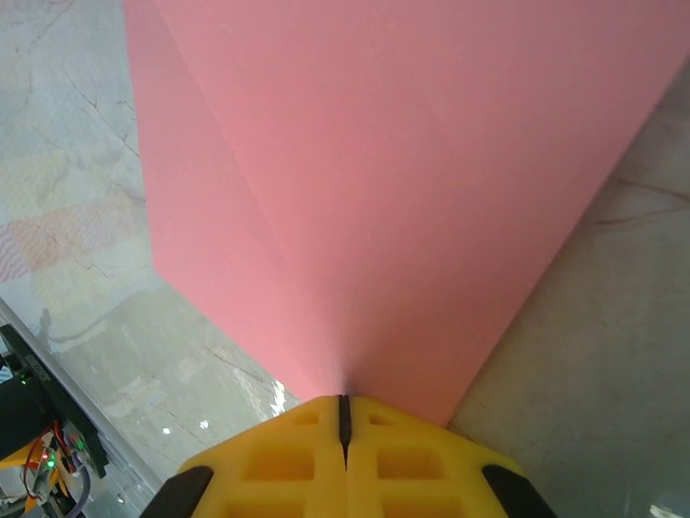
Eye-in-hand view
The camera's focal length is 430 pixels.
Gripper-to-pink sheet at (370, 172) alignment offset, please. Measure in inches. Answer in a sentence.
Answer:
The lateral and vertical move bringing the gripper in line with the pink sheet is 0.1 in right and 2.2 in up.
Give me the range from the camera to the pink sheet. Measure in inches. Answer in a sentence.
Answer:
As far as I can tell, the pink sheet is 2.6 in from the camera.
